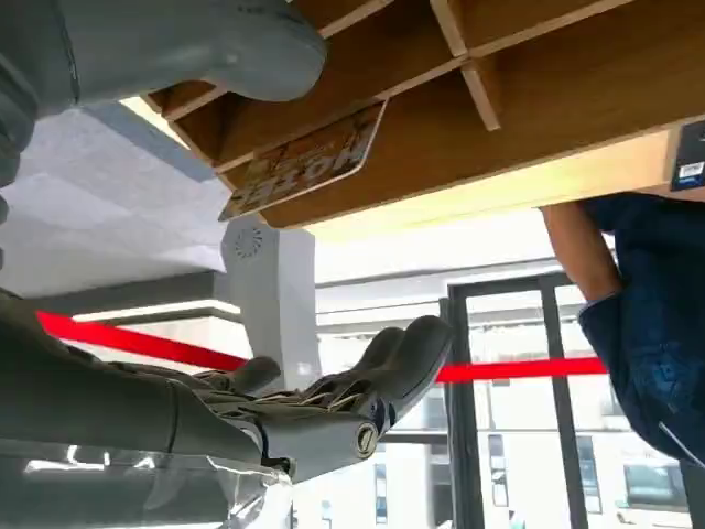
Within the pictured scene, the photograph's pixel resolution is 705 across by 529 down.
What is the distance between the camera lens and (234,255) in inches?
49.38

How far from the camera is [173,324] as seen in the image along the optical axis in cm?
270.1

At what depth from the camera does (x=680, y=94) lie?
13.2 centimetres

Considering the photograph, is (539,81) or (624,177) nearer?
(539,81)

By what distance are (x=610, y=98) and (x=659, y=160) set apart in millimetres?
356

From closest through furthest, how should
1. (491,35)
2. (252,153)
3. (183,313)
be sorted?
(491,35) → (252,153) → (183,313)

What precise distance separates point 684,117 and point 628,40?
0.032 meters

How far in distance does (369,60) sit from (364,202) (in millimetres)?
48

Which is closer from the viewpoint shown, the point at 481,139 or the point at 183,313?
the point at 481,139

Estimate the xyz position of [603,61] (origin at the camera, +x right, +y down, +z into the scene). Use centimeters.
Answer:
(7.5, -6.1, 14.6)

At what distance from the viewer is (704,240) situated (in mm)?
689

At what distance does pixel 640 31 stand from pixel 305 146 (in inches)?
4.14

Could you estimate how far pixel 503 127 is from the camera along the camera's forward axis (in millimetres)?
154

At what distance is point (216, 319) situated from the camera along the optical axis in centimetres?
269.1

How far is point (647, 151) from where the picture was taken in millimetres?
419

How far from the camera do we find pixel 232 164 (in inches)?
7.00

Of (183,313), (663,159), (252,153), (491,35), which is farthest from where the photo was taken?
(183,313)

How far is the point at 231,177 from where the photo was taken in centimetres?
18.5

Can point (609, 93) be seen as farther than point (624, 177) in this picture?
No

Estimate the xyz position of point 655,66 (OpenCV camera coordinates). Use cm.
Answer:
(8.5, -5.5, 13.8)

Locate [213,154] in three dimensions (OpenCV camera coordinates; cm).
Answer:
(-5.4, -4.2, 18.0)

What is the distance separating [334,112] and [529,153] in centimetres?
6.2
